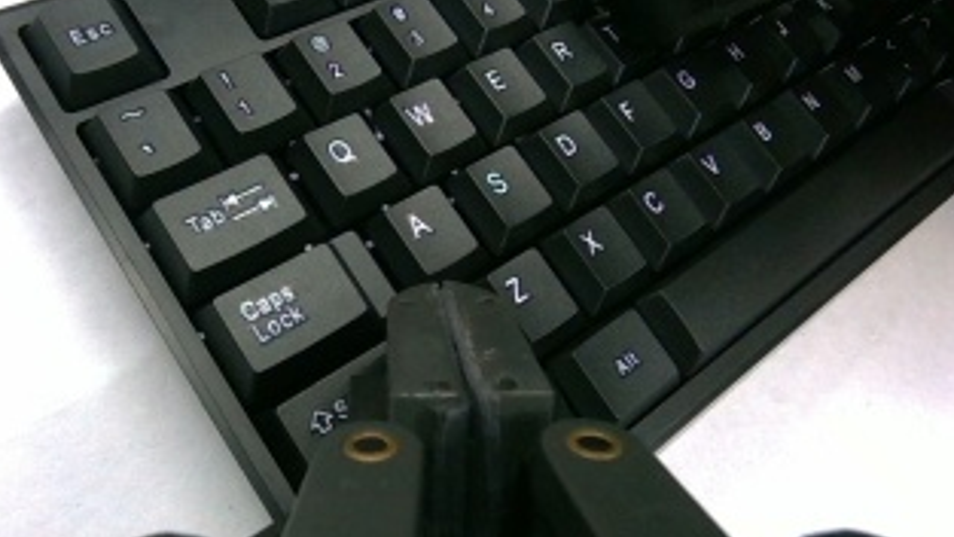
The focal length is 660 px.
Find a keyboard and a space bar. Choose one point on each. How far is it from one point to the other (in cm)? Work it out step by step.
Keyboard: pixel (358, 114), depth: about 12.5 cm
Space bar: pixel (720, 294), depth: about 13.0 cm
Gap across the image: about 7.9 cm
Depth gap = 13.0 - 12.5 = 0.5 cm
Total distance = sqrt(gap across the image^2 + depth gap^2) = sqrt(7.9^2 + 0.5^2) = 7.9 cm
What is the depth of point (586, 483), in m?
0.061
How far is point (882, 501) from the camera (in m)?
0.142
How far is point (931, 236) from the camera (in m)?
0.175
